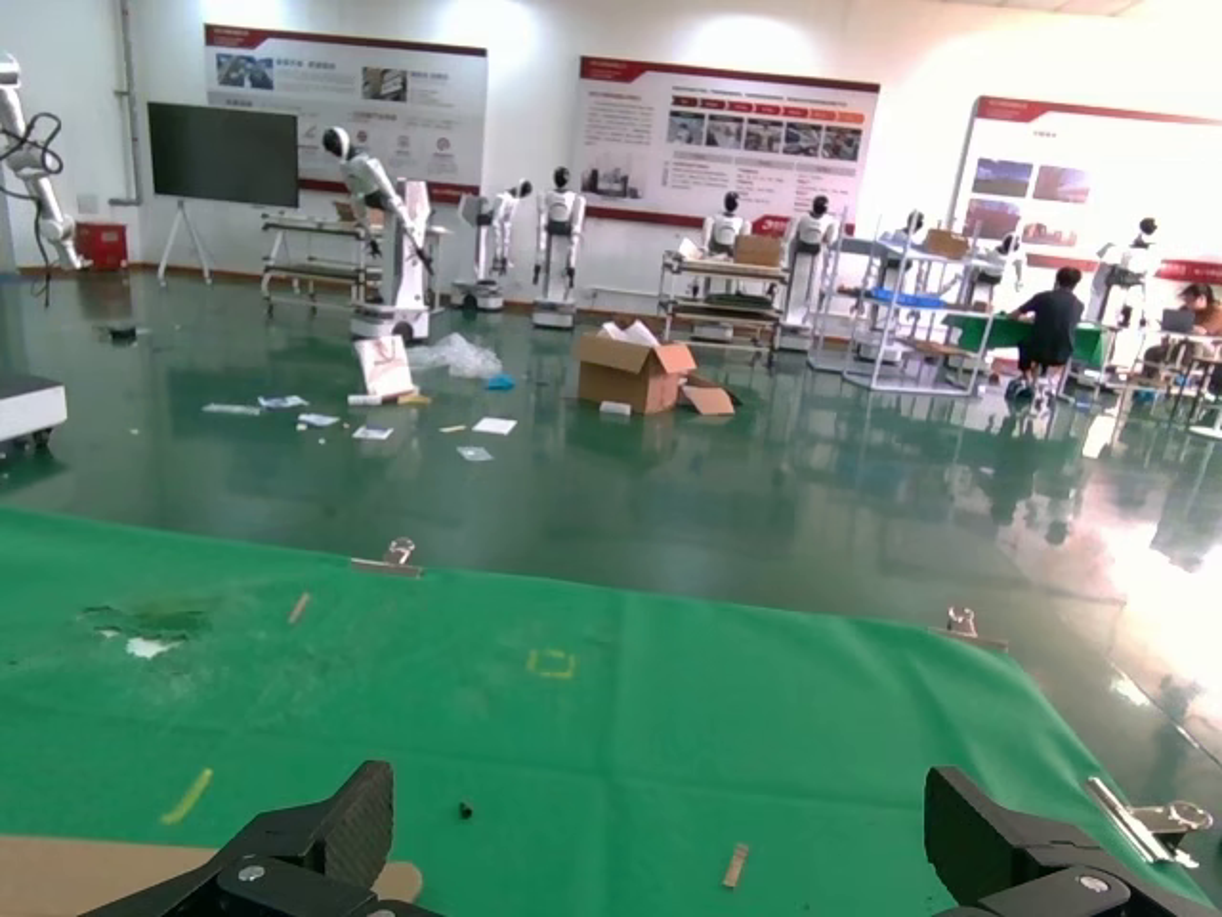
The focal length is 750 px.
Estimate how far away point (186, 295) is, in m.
6.586
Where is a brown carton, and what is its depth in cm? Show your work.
Pixel: (631, 373)
Opposite edges: (580, 368), (680, 381)
Size in pixels = √((680 − 580)² + (381 − 368)²) = 101 px
Real size ≈ 58.7 cm
Depth = focal length × real size ÷ size in pixels = 750 × 58.7 ÷ 101 = 435.9 cm
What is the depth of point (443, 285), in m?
7.361
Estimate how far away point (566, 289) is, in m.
6.702
